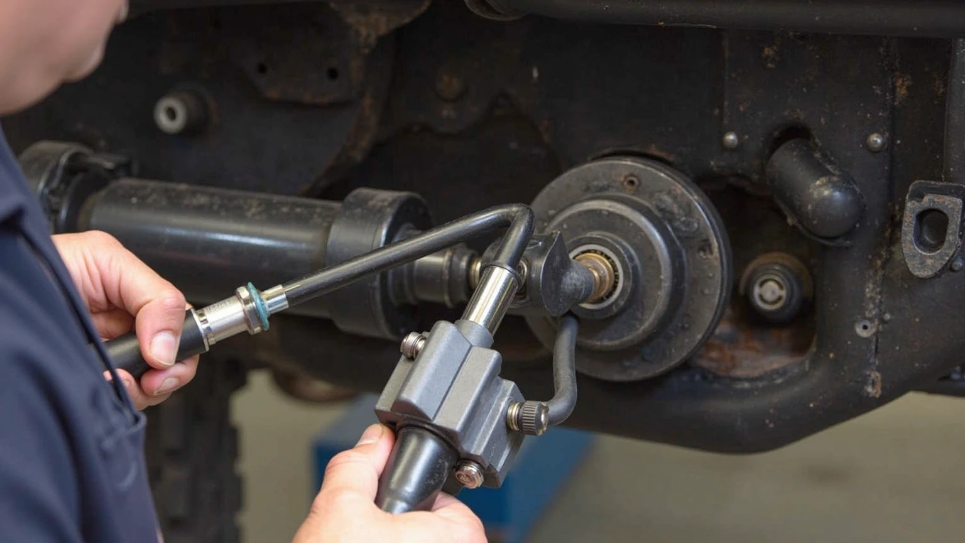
- If I drew a straight line from the metal nozzle located at (414, 472) to the rigid steel tube located at (423, 248), how long would it be?
- ~171 mm.
- The rigid steel tube located at (423, 248) less wide than 30 mm?
- Yes.
- Can you tell whether the greasy metal component located at (253, 235) is broader than 170 mm?
- No.
